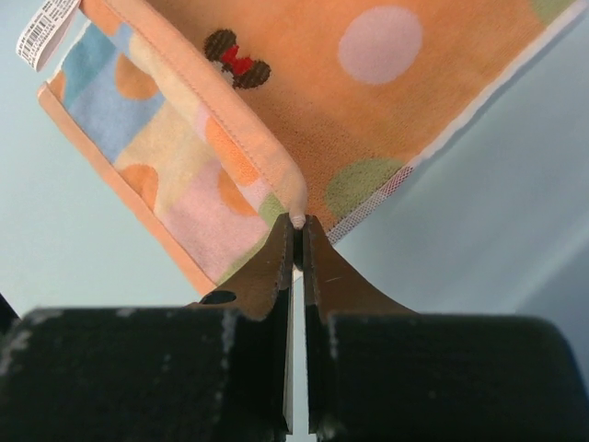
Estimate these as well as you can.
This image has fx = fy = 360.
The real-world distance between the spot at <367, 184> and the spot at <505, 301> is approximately 10.1 cm.
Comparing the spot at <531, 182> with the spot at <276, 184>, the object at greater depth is the spot at <531, 182>.
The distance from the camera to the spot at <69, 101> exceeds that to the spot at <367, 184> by 7.7 cm.
